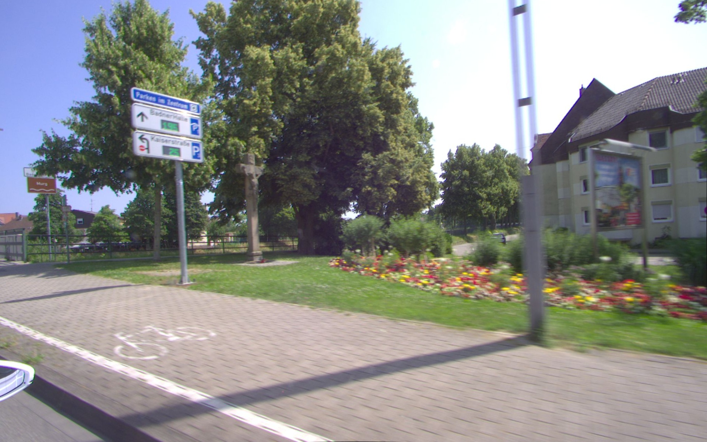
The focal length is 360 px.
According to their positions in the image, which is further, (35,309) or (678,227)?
(678,227)

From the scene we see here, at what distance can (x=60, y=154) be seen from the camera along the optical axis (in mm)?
12234

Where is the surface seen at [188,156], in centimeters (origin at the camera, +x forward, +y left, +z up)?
(838, 384, 159)

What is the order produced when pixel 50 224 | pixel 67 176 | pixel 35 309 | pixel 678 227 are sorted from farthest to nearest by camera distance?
pixel 50 224, pixel 678 227, pixel 67 176, pixel 35 309

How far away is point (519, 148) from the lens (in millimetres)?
3923

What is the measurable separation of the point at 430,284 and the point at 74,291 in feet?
23.7

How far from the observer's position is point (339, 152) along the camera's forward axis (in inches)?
840

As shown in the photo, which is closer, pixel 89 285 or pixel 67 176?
pixel 89 285

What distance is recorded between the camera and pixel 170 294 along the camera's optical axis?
22.4 ft

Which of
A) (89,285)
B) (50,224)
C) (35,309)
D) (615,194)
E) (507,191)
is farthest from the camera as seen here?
(50,224)

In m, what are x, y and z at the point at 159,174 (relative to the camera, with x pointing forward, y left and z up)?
(11.24, 6.05, 1.60)

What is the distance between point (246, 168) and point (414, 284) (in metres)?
8.69

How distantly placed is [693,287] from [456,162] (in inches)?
1893

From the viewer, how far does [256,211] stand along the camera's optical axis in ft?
45.8

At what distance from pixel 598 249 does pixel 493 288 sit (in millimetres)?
3743

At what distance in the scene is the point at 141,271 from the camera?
9.93m

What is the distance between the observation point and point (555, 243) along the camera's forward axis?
865 cm

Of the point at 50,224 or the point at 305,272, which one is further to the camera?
the point at 50,224

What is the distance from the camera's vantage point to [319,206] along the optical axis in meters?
19.1

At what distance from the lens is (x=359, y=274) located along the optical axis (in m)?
9.40

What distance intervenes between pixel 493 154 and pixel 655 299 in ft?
206

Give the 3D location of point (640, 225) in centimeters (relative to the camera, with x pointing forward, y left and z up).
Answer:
(1001, -795, 5)

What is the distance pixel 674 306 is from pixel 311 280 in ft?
20.9
